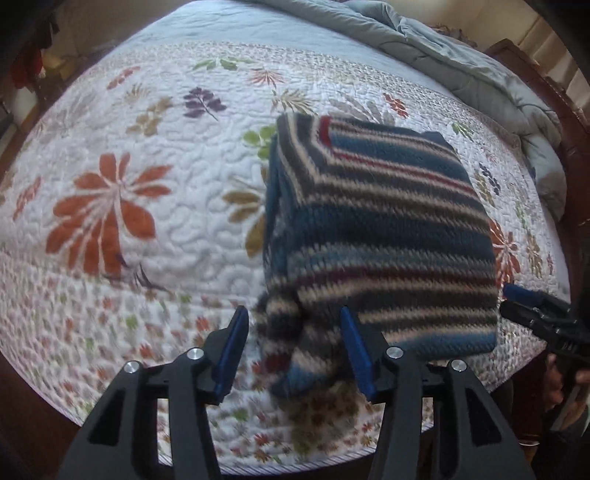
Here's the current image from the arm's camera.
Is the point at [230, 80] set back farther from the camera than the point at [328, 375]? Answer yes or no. Yes.
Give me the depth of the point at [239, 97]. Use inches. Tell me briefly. 11.1 inches from the camera.
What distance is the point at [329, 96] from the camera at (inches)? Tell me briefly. About 12.9 inches from the camera.
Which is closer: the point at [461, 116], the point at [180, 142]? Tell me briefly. the point at [180, 142]
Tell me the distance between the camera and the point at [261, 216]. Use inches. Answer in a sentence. That's 8.5 inches.
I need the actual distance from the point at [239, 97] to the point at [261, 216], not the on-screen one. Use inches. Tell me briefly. Around 8.6 inches.
